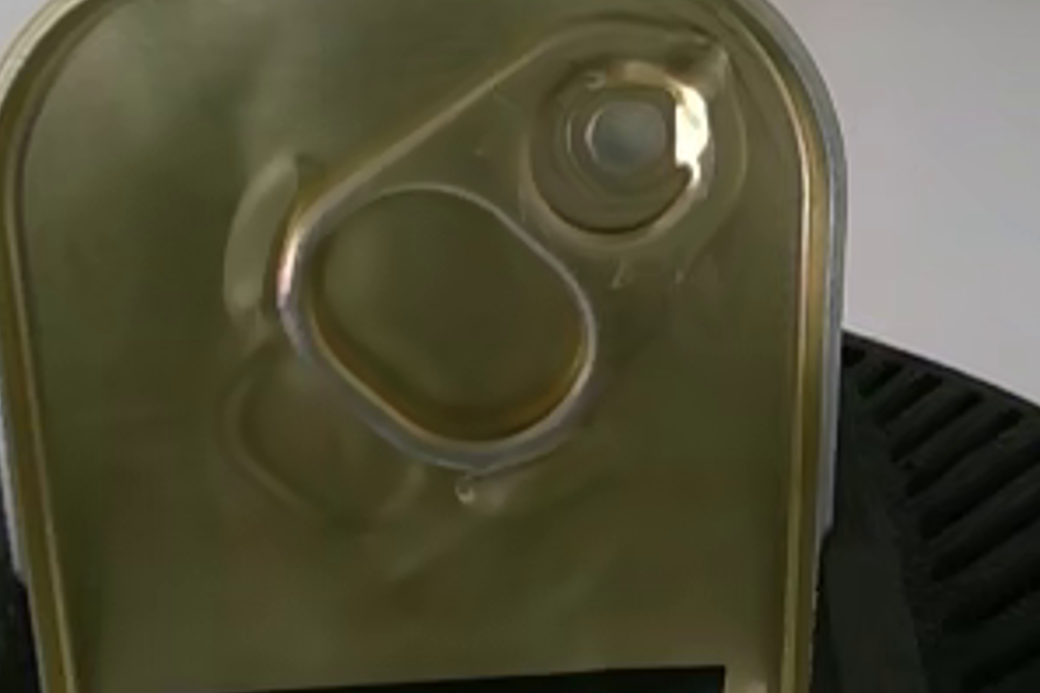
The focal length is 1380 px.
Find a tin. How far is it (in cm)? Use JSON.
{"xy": [428, 533], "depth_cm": 8.9}
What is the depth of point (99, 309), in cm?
8.5
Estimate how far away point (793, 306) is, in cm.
8.9
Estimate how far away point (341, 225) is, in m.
0.085
